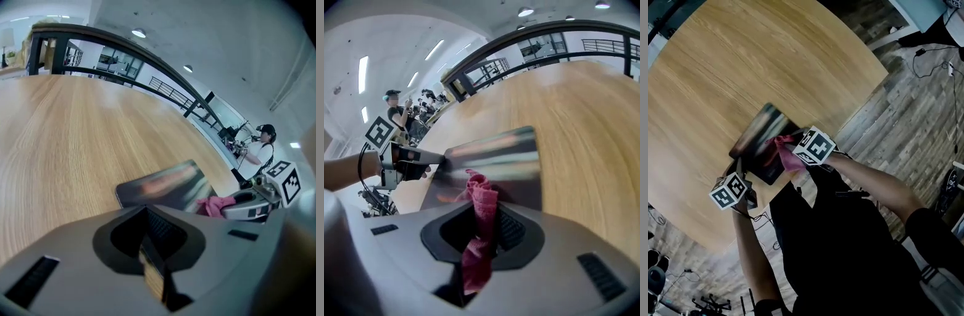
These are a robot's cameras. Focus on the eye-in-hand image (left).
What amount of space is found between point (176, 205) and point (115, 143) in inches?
5.63

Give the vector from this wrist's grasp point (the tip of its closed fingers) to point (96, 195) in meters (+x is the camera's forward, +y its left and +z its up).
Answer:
(-0.026, 0.057, 0.011)

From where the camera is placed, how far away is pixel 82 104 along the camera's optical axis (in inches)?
6.09

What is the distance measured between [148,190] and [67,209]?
0.332ft

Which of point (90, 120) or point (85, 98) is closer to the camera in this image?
point (90, 120)

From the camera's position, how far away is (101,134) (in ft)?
0.453

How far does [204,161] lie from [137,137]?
0.252 m

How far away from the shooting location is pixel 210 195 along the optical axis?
0.695ft

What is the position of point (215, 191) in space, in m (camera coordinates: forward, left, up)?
(0.246, -0.169, -0.094)

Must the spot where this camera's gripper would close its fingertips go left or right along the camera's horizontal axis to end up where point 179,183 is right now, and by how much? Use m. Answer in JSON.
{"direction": "right", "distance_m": 0.052}

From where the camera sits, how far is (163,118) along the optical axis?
375mm

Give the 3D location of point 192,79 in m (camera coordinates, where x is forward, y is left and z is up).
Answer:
(4.451, -2.204, 4.591)

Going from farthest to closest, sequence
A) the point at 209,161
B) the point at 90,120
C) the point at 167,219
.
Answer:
the point at 209,161, the point at 90,120, the point at 167,219

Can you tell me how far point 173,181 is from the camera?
0.555ft

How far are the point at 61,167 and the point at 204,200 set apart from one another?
25.0 cm

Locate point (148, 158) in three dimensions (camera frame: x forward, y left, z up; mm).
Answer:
(170, 17, -1)

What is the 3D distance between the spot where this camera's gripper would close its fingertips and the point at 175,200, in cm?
5.5

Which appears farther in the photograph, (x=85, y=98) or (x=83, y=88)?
(x=83, y=88)

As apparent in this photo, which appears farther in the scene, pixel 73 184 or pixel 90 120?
pixel 90 120

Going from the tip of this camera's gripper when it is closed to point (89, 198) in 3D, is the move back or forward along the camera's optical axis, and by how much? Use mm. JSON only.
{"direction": "back", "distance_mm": 32}

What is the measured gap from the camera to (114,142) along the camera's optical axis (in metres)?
0.145

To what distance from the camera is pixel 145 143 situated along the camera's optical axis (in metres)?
0.192

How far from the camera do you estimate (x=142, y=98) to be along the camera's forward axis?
1.356 feet

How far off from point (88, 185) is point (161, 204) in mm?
99

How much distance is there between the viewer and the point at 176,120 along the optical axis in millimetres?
466

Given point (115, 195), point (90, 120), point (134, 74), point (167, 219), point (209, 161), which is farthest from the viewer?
point (134, 74)

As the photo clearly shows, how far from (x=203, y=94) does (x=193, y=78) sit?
1.176 meters
